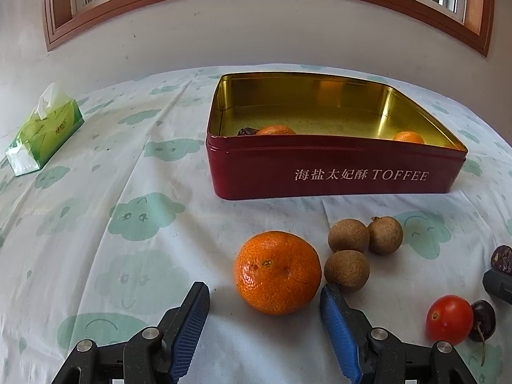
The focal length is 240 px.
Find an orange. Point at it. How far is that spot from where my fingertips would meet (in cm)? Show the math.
Where the fingertips would meet: at (263, 287), depth ≈ 13.1 cm
Orange: at (278, 271), depth ≈ 10.1 cm
Forward = object depth - fingertip depth = 10.1 - 13.1 = -3.0 cm
Right of the fingertips ≈ 0.6 cm
Down from the fingertips ≈ -1.5 cm
Total distance = sqrt(forward^2 + right^2 + down^2) = sqrt((-3.0)^2 + 0.6^2 + (-1.5)^2) = 3.4 cm
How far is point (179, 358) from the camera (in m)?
0.071
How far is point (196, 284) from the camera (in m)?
0.113
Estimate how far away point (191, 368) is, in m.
0.099
